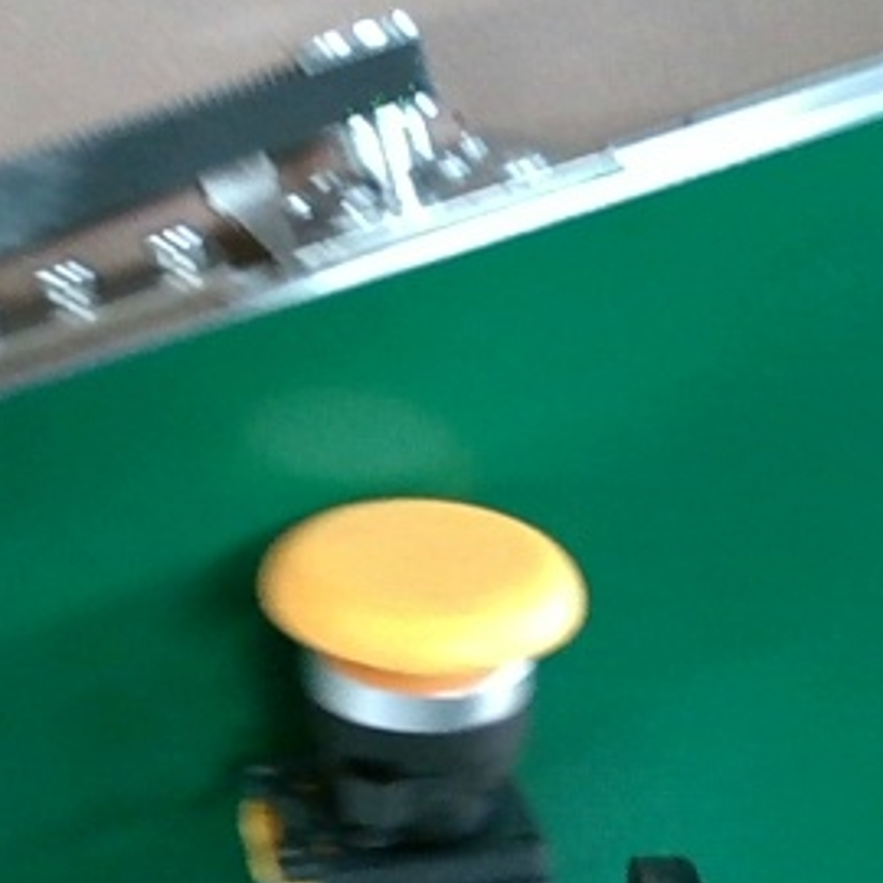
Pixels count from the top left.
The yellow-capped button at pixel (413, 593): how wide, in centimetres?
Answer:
~2.6 cm
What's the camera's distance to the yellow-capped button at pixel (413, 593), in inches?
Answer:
~6.5 in
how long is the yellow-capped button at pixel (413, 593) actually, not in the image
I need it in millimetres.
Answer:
~43 mm
